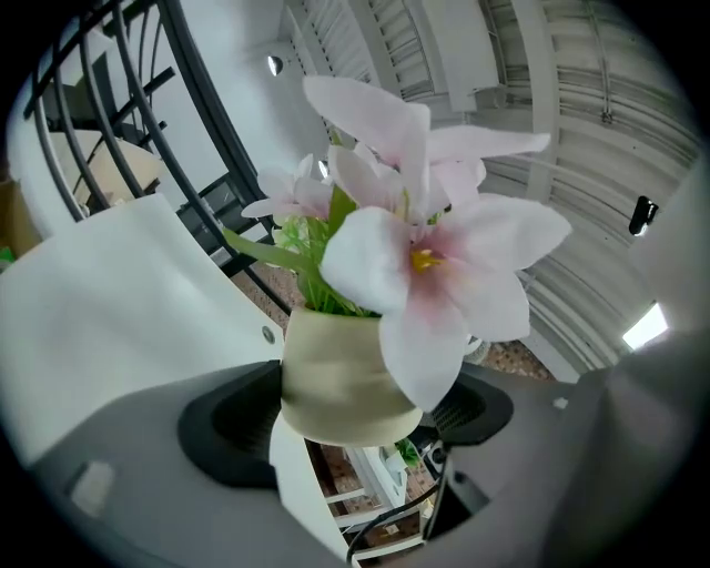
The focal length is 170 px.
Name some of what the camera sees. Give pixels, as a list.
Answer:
- cream flower pot (338, 376)

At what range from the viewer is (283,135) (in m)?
3.820

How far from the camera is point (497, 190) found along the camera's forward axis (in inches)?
54.75

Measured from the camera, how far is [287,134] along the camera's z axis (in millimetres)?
3852

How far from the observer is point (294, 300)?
2787mm

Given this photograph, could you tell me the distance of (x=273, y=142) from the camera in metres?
3.810
